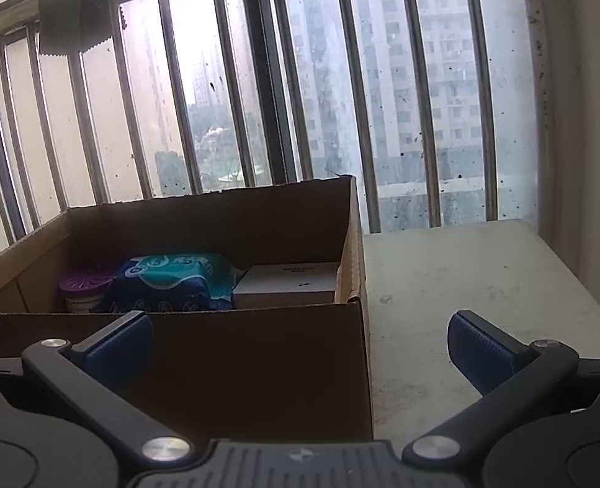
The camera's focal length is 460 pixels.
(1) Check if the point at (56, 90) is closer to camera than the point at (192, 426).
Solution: no
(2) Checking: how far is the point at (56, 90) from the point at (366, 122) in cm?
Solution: It comes to 75.8 cm.
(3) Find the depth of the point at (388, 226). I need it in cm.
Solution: 100.3 cm, roughly.
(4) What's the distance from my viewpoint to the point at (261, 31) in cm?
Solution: Around 91.3 cm.
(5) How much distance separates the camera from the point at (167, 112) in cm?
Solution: 97.7 cm or so.
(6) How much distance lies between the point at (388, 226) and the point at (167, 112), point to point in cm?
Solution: Somewhere around 55.5 cm.
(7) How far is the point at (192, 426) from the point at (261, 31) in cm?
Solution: It's about 87.0 cm.
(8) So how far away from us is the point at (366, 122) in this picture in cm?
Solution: About 90.2 cm.
